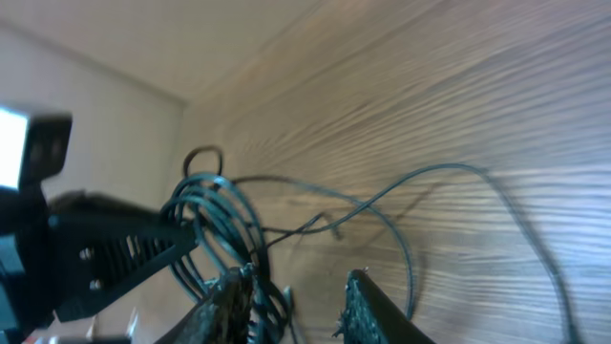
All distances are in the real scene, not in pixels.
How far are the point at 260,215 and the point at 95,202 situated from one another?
35.5cm

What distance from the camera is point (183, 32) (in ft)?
2.412

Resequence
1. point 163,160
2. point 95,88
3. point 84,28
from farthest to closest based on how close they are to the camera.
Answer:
point 163,160 → point 95,88 → point 84,28

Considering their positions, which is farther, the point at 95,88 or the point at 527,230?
the point at 95,88

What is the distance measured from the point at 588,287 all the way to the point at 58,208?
1.152ft

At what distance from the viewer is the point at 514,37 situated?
0.956ft

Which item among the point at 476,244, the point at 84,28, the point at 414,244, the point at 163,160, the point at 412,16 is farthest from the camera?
the point at 163,160

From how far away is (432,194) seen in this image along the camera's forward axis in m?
0.314

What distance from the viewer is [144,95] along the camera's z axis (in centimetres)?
103.0

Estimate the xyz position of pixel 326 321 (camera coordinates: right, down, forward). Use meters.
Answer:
(0.028, 0.184, 0.377)

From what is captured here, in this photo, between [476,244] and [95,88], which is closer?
[476,244]

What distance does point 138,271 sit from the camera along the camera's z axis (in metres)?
0.195

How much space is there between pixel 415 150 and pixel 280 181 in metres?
0.250

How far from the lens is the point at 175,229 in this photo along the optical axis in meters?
0.198

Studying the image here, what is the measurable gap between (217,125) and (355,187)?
0.534m

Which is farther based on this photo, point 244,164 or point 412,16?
point 244,164

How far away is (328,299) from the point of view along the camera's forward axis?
38.2cm

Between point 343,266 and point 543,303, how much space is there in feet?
0.654

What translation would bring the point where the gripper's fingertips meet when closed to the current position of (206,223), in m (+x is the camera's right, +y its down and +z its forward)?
(-0.060, -0.002, 0.099)

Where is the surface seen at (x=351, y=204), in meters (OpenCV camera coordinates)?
(0.062, 0.042, 0.394)

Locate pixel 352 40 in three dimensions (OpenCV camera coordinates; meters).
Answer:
(0.077, -0.200, 0.475)

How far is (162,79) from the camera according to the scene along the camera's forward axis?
3.138 ft

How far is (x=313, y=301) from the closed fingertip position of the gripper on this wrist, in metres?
0.334

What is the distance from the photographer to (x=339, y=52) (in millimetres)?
495

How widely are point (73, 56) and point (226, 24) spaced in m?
0.552

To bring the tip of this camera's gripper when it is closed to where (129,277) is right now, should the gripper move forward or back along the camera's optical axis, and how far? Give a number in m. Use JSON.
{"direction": "forward", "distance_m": 0.098}

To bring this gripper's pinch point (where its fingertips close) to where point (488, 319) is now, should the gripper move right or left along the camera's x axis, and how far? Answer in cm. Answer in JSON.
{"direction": "right", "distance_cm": 15.1}
